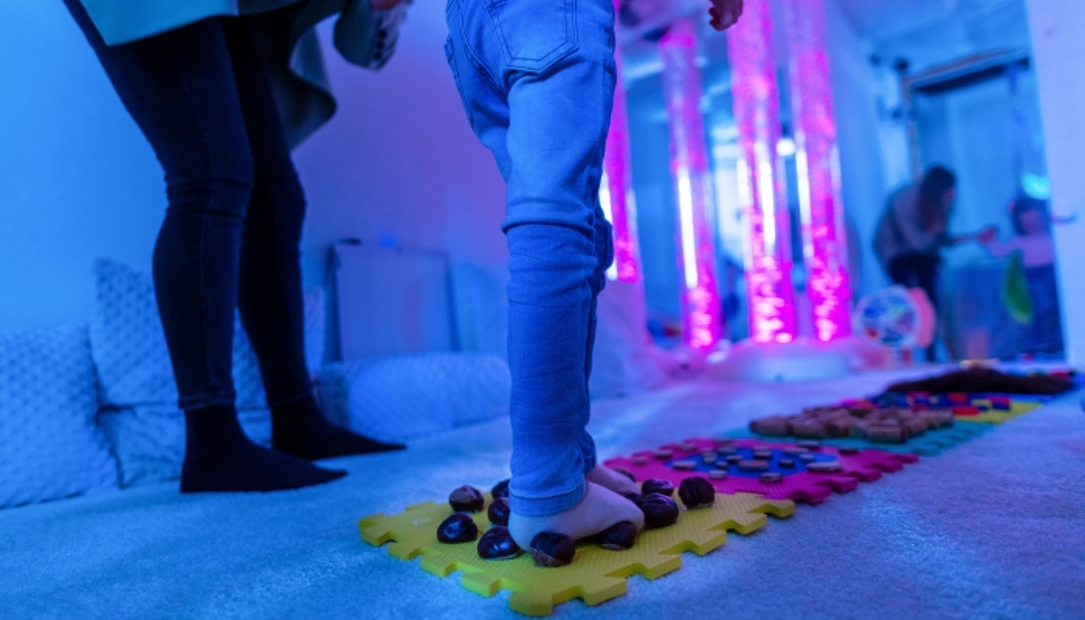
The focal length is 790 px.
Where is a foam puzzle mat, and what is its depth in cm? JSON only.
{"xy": [588, 561], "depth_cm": 72.4}
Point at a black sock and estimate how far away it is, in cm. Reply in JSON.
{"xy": [239, 458], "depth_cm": 109.5}
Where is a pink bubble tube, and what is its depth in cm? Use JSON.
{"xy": [690, 189], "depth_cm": 350.7}
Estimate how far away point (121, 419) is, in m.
1.334
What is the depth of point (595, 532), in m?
0.761
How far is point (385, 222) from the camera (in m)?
2.086
